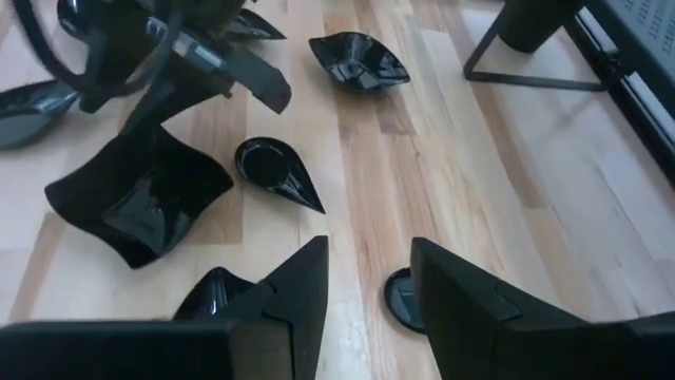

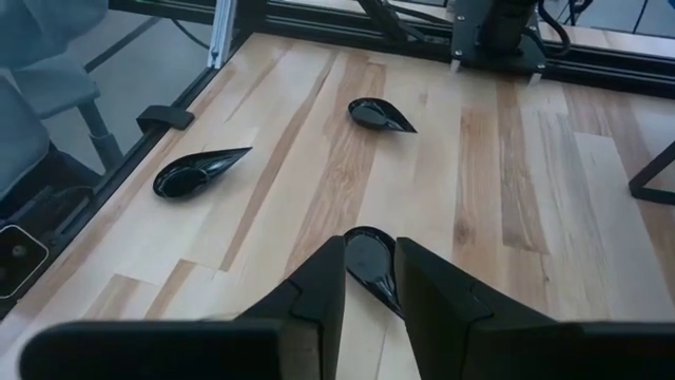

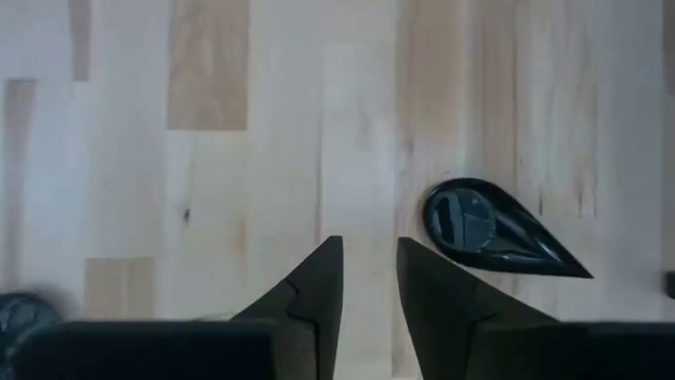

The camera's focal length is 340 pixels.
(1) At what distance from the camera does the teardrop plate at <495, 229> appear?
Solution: In camera coordinates, the teardrop plate at <495, 229> has a depth of 195 mm.
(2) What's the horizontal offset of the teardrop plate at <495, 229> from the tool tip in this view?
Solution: Seen from the wrist camera, the teardrop plate at <495, 229> is offset from the fingertips by 80 mm right.
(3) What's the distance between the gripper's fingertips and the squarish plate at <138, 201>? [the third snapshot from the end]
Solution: The distance separating the squarish plate at <138, 201> from the fingertips is 186 mm.
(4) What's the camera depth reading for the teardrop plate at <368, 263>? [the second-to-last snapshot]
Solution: The image puts the teardrop plate at <368, 263> at a depth of 277 mm.
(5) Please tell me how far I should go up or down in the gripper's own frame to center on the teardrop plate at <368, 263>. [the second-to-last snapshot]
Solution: In the eye-in-hand camera, the up/down gap between the gripper's aim and the teardrop plate at <368, 263> is 95 mm down.
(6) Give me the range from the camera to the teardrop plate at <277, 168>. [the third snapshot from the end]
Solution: The depth of the teardrop plate at <277, 168> is 281 mm.
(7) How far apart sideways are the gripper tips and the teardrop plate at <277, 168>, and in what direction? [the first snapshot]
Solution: The lateral shift required before the jaws line up with the teardrop plate at <277, 168> is 61 mm left.
